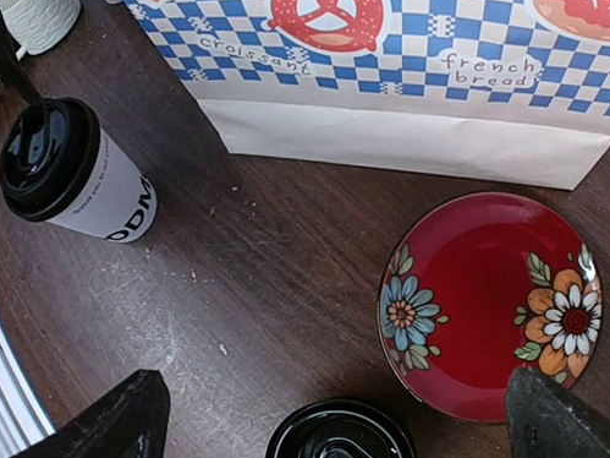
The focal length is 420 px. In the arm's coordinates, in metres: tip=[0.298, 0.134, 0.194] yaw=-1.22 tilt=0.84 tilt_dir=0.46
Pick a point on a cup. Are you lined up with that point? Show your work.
Cup: pixel (64, 175)
Spot straight below the gripper: (369, 372)
Gap right in the picture ≈ -0.173 m
Gap up in the picture ≈ 0.105 m
Picture right, in the arm's axes = (cos(yaw), sin(yaw)) = (cos(-1.22), sin(-1.22)) = (0.344, -0.939)
Picture up, in the arm's axes = (-sin(yaw), cos(yaw)) = (0.939, 0.344)
Move = gap right × picture right + gap up × picture up = -0.173 × (0.344, -0.939) + 0.105 × (0.939, 0.344) = (0.039, 0.199) m
Target = tip + move = (0.298, 0.134) + (0.039, 0.199) = (0.337, 0.333) m
Distance to move = √(0.039² + 0.199²) = 0.203 m
Lined up (within 0.02 m)? 0.203 ≥ 0.02, so no
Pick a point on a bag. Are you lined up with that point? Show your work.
Bag: pixel (472, 32)
Spot straight below the gripper: (369, 372)
Gap right in the picture ≈ 0.060 m
Gap up in the picture ≈ 0.140 m
Picture right, in the arm's axes = (cos(yaw), sin(yaw)) = (cos(-1.22), sin(-1.22)) = (0.344, -0.939)
Picture up, in the arm's axes = (-sin(yaw), cos(yaw)) = (0.939, 0.344)
Move = gap right × picture right + gap up × picture up = 0.060 × (0.344, -0.939) + 0.140 × (0.939, 0.344) = (0.152, -0.008) m
Target = tip + move = (0.298, 0.134) + (0.152, -0.008) = (0.450, 0.126) m
Distance to move = √(0.152² + (-0.008)²) = 0.152 m
Lined up (within 0.02 m)? 0.152 ≥ 0.02, so no
